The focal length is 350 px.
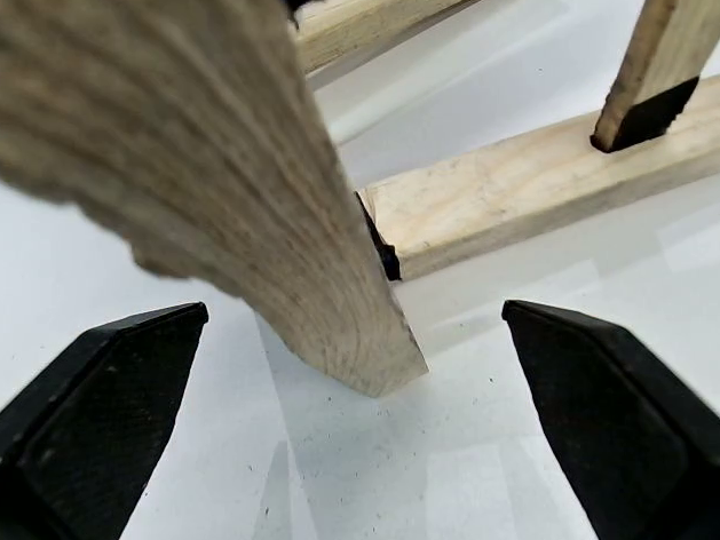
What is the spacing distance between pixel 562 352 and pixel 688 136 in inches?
4.87

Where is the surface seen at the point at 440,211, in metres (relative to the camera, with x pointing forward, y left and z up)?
(0.135, -0.031, 0.022)

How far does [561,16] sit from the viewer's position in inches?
8.68

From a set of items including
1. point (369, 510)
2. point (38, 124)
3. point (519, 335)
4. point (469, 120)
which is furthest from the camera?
point (469, 120)

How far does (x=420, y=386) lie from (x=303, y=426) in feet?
0.15

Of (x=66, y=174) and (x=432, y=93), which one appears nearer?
(x=66, y=174)

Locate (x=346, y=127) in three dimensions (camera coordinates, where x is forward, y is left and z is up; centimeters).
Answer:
(20.7, 0.8, 8.2)

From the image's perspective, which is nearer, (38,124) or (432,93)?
(38,124)

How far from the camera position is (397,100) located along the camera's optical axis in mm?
212

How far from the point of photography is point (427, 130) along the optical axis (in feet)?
0.65

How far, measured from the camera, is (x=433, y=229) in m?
0.13

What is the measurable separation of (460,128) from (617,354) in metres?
0.16

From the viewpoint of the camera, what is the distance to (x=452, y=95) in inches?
8.11

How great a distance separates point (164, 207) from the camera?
5.5 cm

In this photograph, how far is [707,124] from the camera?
13.6 cm

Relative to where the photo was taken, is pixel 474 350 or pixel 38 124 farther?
pixel 474 350

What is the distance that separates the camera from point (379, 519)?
113mm

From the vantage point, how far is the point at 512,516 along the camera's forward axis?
10.6cm

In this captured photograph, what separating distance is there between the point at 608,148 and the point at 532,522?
0.14 m

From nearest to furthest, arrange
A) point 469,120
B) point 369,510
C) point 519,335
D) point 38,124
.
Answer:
point 38,124
point 519,335
point 369,510
point 469,120

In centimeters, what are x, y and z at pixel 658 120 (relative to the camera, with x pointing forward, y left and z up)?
(13.2, -11.0, 5.5)
